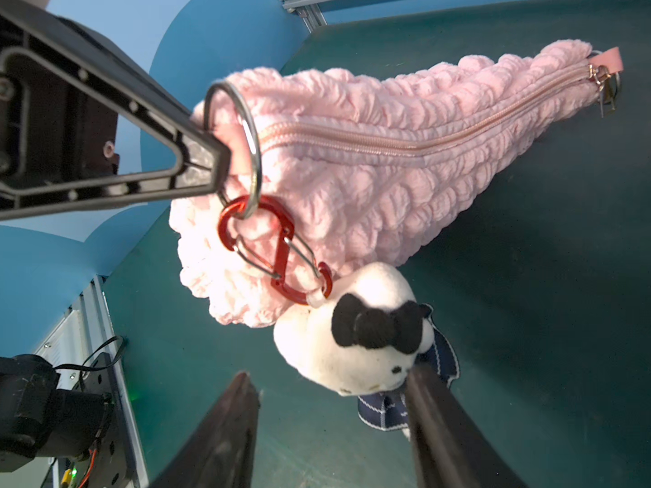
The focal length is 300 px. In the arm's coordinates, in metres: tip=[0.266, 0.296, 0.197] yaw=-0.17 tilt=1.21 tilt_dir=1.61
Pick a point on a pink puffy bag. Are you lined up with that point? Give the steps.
Pink puffy bag: at (383, 155)
Where the gripper would land if it went straight down: (442, 453)
Error right in the picture ~ 0.030 m, ignoring height (the point only appears left of the landing spot because of the viewpoint)
Error up in the picture ~ 0.095 m
Picture right, in the arm's axes = (cos(yaw), sin(yaw)) = (cos(-0.17), sin(-0.17)) = (0.986, -0.169)
Picture up, in the arm's axes = (-sin(yaw), cos(yaw)) = (0.169, 0.986)
Move = error right * picture right + error up * picture up = 0.030 * (0.986, -0.169) + 0.095 * (0.169, 0.986) = (0.046, 0.089) m
Goal = tip + move = (0.266, 0.296) + (0.046, 0.089) = (0.312, 0.385) m
Distance to move = sqrt(0.046**2 + 0.089**2) = 0.100 m
Lined up (within 0.02 m)? 0.100 >= 0.02, so no
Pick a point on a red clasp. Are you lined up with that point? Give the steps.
Red clasp: at (268, 203)
Where the gripper would land if it went straight down: (442, 453)
Error right in the picture ~ -0.011 m
Error up in the picture ~ 0.059 m
Picture right, in the arm's axes = (cos(yaw), sin(yaw)) = (cos(-0.17), sin(-0.17)) = (0.986, -0.169)
Picture up, in the arm's axes = (-sin(yaw), cos(yaw)) = (0.169, 0.986)
Move = error right * picture right + error up * picture up = -0.011 * (0.986, -0.169) + 0.059 * (0.169, 0.986) = (-0.001, 0.060) m
Goal = tip + move = (0.266, 0.296) + (-0.001, 0.060) = (0.265, 0.356) m
Distance to move = sqrt((-0.001)**2 + 0.060**2) = 0.060 m
Lined up (within 0.02 m)? 0.060 >= 0.02, so no
